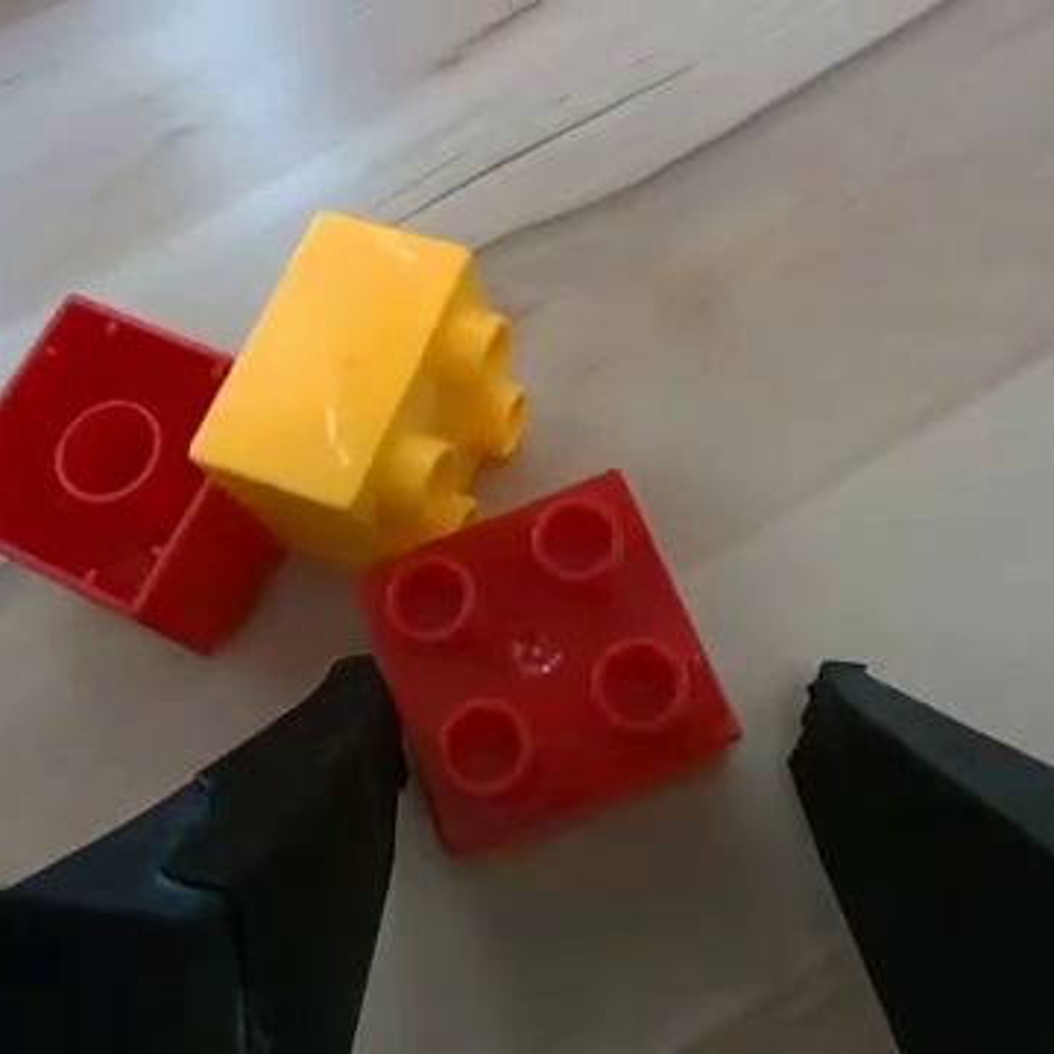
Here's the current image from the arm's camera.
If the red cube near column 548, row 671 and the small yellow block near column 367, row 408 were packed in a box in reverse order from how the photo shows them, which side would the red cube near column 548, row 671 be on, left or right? left
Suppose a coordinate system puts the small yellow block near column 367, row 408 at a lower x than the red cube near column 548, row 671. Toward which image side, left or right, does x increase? right
